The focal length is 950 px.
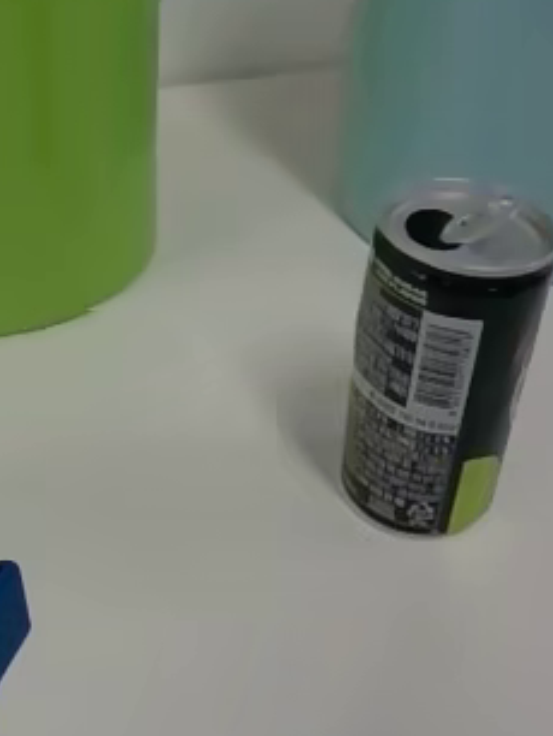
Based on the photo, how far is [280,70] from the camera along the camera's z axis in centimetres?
61.4

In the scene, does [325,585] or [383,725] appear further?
[325,585]

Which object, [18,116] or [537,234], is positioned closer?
[537,234]

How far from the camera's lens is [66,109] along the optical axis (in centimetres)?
33.2

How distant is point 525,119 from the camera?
1.221 ft

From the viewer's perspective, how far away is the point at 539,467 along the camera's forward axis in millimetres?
329

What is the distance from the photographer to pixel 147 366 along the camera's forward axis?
36.7 cm

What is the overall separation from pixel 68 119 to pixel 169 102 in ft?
0.79

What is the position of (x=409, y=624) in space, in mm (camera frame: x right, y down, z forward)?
(39, 74, 274)

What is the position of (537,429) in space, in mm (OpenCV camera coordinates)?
(97, 23, 346)

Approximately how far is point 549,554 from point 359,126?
0.22m

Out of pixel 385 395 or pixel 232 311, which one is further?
pixel 232 311

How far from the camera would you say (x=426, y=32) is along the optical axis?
0.37 meters

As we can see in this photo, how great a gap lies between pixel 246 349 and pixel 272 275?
57mm

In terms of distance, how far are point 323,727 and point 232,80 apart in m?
0.45

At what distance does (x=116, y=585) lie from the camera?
0.929 ft

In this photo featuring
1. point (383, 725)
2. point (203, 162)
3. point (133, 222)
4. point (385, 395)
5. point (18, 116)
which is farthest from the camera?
point (203, 162)

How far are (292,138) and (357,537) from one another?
11.74 inches

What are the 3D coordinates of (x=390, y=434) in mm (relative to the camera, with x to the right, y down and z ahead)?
(35, 20, 284)

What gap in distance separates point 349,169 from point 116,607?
0.812 ft

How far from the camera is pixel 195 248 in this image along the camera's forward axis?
0.44 meters

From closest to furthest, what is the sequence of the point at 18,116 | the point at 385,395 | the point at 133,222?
the point at 385,395, the point at 18,116, the point at 133,222

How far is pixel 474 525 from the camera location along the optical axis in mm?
305
